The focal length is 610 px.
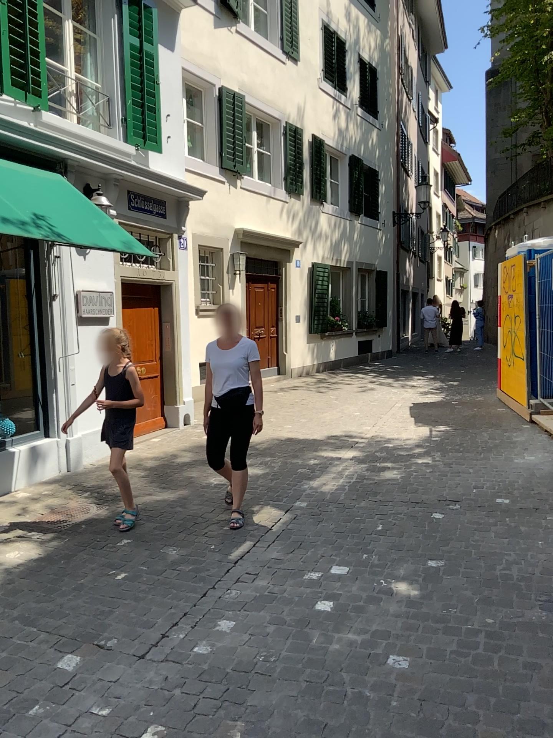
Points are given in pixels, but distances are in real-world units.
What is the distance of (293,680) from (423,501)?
7.98 feet

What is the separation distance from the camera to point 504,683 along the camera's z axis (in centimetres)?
250

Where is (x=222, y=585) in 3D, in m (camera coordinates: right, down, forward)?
(-0.32, 1.25, 3.52)

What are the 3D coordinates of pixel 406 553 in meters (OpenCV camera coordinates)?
(0.80, 1.16, 3.83)

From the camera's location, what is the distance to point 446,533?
4.11m

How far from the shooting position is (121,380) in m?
4.43

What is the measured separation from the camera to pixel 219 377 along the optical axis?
14.9 feet

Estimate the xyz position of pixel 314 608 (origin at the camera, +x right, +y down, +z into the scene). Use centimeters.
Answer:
(19, 126, 321)

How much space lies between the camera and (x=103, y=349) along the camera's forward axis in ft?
14.8

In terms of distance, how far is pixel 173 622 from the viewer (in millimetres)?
3117

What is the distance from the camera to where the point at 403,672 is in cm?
262

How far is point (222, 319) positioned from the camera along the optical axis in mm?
4496

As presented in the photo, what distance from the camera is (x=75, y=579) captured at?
3.60 m

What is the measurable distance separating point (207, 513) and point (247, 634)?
1.79 meters

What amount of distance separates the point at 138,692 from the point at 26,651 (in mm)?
666
